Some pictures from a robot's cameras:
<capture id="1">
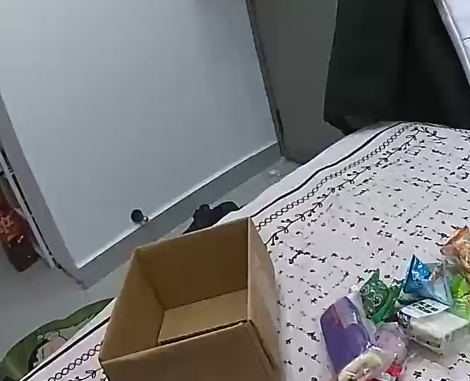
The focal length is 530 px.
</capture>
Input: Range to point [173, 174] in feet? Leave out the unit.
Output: 6.0
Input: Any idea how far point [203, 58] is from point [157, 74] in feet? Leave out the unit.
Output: 0.6
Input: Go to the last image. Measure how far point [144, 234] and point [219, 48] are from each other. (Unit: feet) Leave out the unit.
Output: 2.2
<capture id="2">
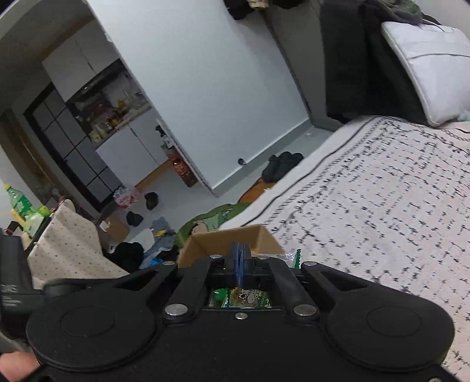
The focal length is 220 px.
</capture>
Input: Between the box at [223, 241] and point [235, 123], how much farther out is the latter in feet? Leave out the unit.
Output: 3.3
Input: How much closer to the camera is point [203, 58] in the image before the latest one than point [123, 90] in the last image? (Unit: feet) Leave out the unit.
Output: 1.6
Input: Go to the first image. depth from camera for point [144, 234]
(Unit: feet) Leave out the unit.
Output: 5.7
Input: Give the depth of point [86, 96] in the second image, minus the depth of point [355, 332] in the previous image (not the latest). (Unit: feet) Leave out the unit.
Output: 5.2
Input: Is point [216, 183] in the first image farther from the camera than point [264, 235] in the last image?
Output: yes
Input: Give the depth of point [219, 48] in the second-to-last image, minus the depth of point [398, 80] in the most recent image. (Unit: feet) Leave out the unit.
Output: 4.8
